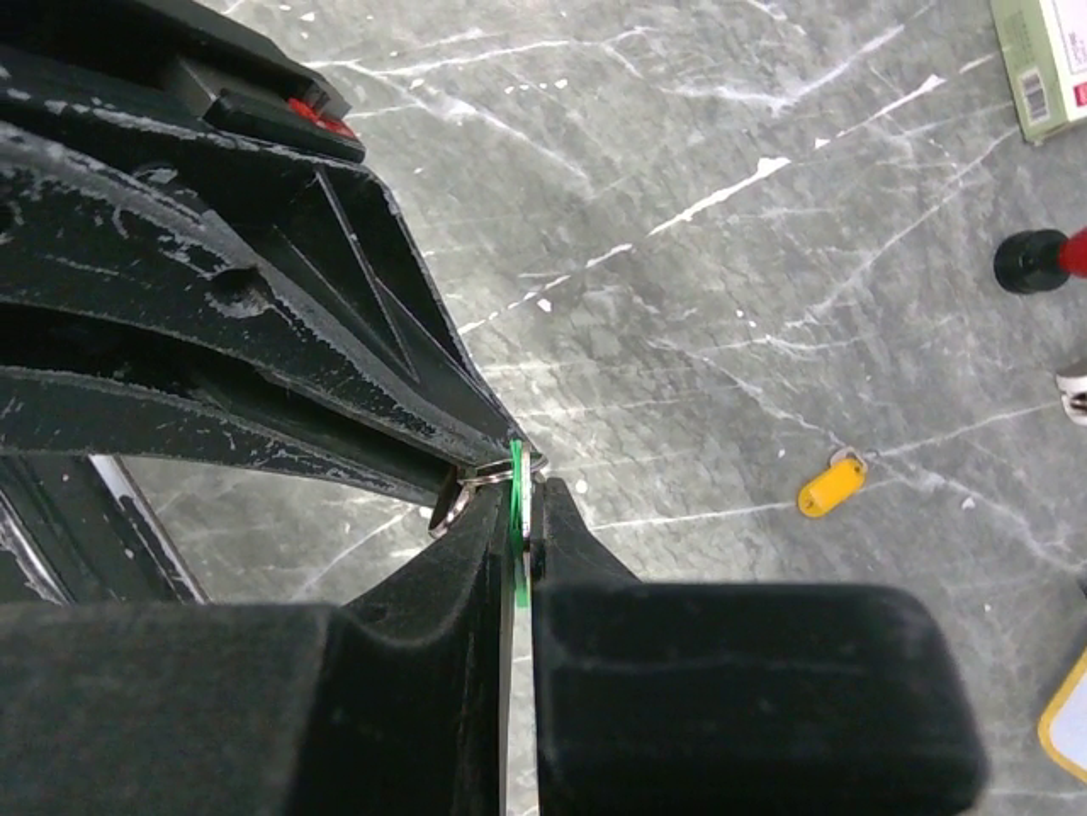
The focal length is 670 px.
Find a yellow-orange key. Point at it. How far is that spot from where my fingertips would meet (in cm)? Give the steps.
Where the fingertips would meet: at (542, 479), depth: about 14.9 cm
Yellow-orange key: at (846, 471), depth: about 43.0 cm
Ahead = object depth - fingertip depth = 43.0 - 14.9 = 28.1 cm
Right of the fingertips: about 19.1 cm
Down from the fingertips: about 2.7 cm
Total distance = sqrt(ahead^2 + right^2 + down^2) = sqrt(28.1^2 + 19.1^2 + 2.7^2) = 34.1 cm
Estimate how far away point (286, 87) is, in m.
0.131
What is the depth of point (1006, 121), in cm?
42.8
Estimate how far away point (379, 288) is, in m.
0.148
